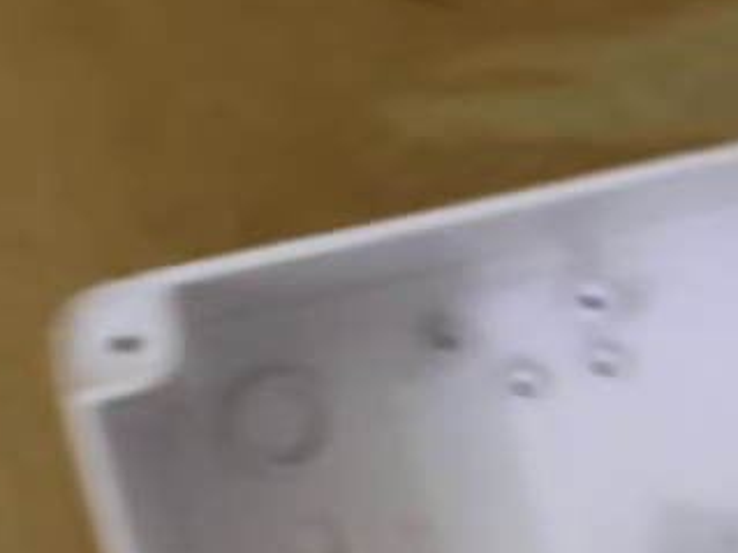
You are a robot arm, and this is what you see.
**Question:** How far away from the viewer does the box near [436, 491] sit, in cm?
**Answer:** 24.0 cm

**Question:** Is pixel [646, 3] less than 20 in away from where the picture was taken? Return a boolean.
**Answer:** true

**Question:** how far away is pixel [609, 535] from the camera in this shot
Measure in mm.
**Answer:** 240 mm

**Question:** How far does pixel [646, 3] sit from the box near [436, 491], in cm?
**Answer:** 6.6 cm

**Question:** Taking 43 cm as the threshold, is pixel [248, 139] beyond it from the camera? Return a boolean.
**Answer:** false

